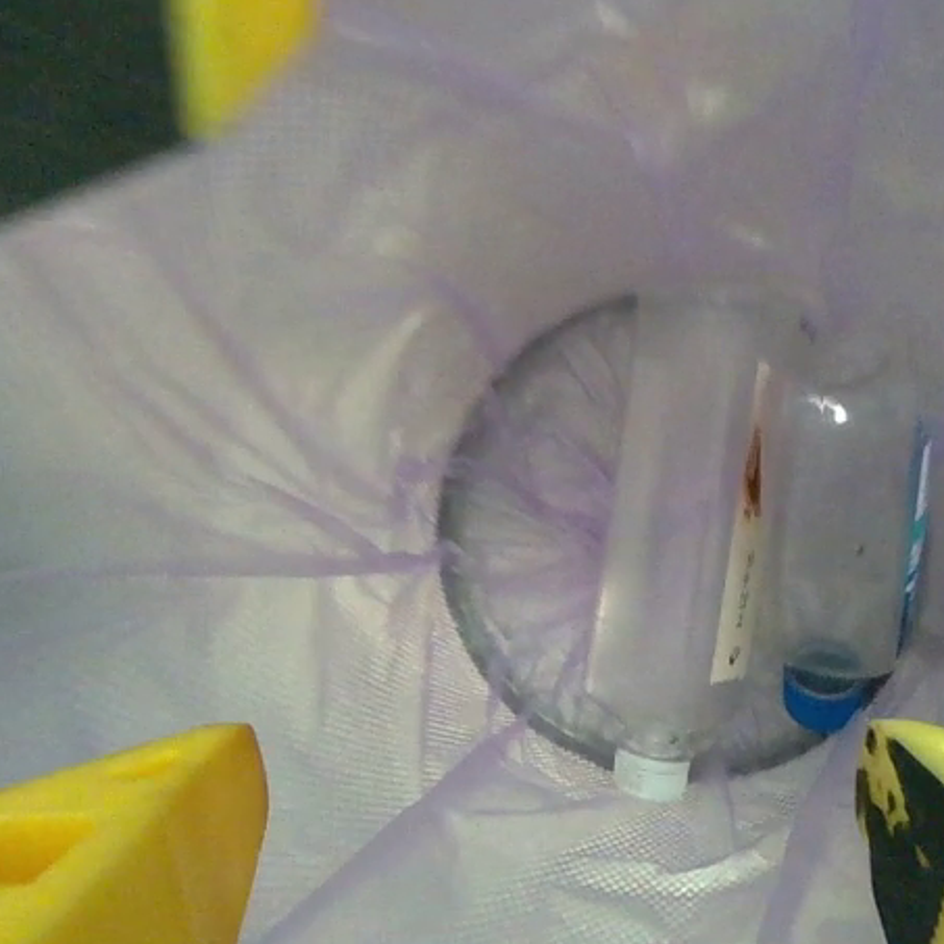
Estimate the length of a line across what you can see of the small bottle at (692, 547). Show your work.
Real span ≈ 6.4 cm
Edge pixels: (609, 535), (768, 558)
Span in the image = √((768 - 609)² + (558 - 535)²) = 161 px
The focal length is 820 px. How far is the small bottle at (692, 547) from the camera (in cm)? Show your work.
Distance from the camera = focal length × real span / span in the image = 820 × 6.4 / 161 = 32.6 cm
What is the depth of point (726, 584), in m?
0.32
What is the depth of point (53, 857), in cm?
7.0
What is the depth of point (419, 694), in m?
0.37
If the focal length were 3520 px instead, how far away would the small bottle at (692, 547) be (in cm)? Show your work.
Distance from the camera = focal length × real span / span in the image = 3520 × 6.4 / 161 = 139.9 cm
